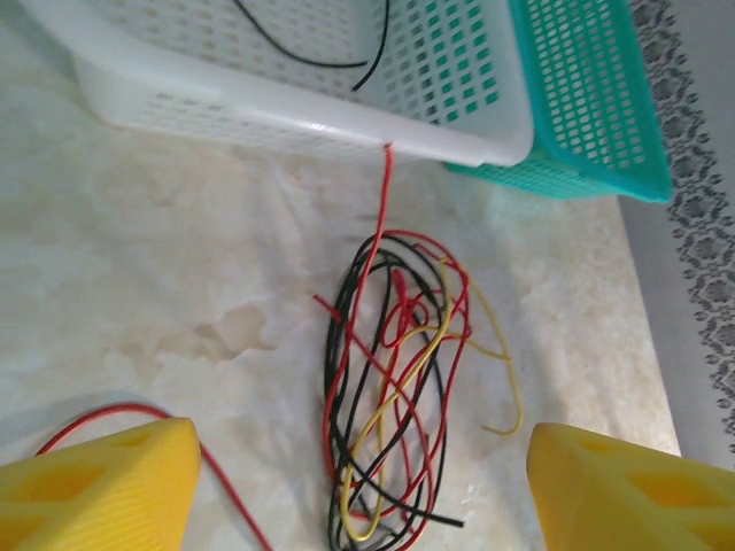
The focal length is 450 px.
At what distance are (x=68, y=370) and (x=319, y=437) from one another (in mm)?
134

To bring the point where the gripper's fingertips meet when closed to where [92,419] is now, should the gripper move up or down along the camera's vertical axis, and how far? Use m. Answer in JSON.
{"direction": "down", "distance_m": 0.026}

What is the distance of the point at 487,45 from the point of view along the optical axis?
0.288 m

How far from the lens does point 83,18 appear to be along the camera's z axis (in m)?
0.123

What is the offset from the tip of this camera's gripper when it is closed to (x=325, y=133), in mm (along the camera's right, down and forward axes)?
(-14, -91, 83)

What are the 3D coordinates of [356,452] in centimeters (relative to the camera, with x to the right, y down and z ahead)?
(-0.2, 10.0, 25.9)

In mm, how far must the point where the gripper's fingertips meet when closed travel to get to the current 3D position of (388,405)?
211

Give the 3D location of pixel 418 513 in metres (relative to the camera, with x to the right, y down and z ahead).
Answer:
(0.030, 0.121, 0.231)

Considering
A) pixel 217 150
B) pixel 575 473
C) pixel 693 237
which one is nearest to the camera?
pixel 575 473

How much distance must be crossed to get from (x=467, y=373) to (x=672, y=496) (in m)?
0.287

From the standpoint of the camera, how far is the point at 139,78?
133mm

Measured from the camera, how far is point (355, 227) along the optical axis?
1.022ft

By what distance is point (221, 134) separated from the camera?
0.235 m

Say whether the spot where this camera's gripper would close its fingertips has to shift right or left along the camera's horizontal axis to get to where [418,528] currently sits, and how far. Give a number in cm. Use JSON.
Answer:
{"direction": "right", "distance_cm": 3.4}

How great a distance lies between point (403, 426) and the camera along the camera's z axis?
264 millimetres

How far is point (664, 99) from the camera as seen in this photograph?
0.646 metres

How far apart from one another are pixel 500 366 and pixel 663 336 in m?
0.425

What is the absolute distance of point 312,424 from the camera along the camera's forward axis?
0.851 feet

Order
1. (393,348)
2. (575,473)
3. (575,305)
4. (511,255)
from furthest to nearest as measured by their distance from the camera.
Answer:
(575,305)
(511,255)
(393,348)
(575,473)

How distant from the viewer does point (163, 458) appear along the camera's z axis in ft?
0.259

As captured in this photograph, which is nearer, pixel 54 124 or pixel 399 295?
pixel 54 124

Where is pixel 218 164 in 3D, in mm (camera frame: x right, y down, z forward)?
(-80, -65, 257)

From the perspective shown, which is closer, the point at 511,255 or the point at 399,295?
the point at 399,295

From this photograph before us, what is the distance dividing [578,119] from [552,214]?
0.351 feet

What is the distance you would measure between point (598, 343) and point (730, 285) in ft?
0.822

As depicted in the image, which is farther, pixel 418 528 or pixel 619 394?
pixel 619 394

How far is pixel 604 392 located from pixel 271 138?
0.448m
